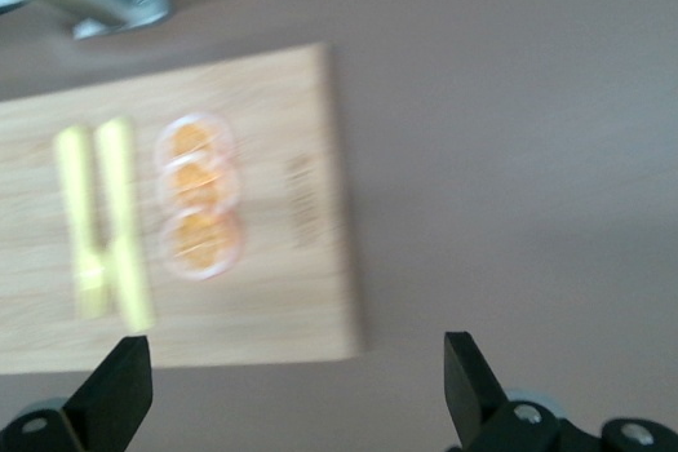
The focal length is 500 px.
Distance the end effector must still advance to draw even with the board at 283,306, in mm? 212 millimetres
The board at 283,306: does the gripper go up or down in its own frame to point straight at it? down
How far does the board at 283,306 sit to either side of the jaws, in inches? left: 1 inch
